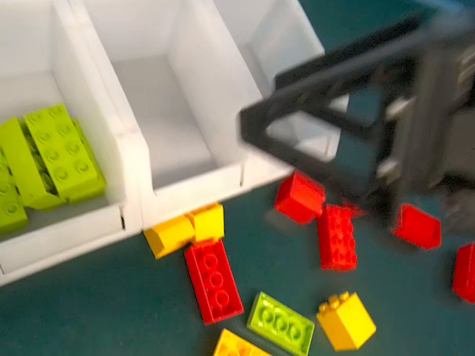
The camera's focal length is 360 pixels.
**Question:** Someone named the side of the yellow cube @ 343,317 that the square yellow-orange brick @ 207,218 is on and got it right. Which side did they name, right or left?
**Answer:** left

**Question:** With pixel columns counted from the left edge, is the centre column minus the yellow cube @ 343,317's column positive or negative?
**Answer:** negative

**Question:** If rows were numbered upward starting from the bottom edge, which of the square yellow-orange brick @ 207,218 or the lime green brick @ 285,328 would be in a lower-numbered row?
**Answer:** the lime green brick

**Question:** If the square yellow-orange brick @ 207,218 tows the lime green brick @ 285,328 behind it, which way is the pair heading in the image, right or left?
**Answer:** left

